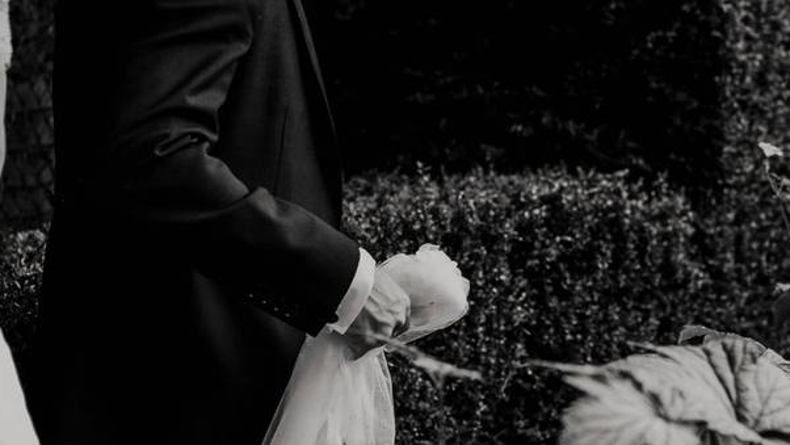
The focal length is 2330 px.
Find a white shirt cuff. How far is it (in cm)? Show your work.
Pixel: (356, 293)
Endpoints: (339, 334), (372, 255)
Apparent span = sqrt((372 - 339)**2 + (334 - 255)**2) = 86 px
True span ~ 8.1 cm
Depth = focal length * true span / apparent span = 2330 * 8.1 / 86 = 219.5 cm
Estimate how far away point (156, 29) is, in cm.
216.2
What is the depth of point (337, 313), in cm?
219.8
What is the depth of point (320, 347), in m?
2.309
